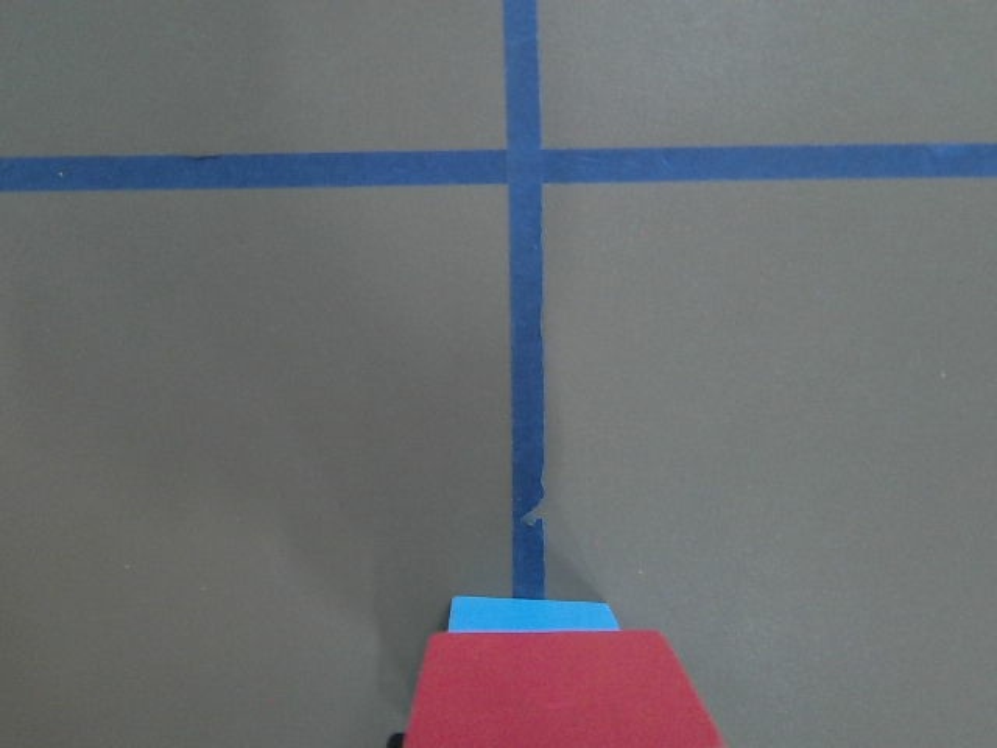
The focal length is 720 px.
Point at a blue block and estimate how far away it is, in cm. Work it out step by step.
Location: (530, 616)
Edge pixels: (449, 613), (614, 613)
Apparent size = 614 - 449 = 165 px
Physical size ≈ 4.9 cm
Depth = focal length · physical size / apparent size = 720 · 4.9 / 165 = 21.4 cm
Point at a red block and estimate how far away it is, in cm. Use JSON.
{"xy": [564, 689], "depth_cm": 13.7}
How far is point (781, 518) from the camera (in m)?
0.220
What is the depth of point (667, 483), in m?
0.219
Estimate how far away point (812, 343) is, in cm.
21.7
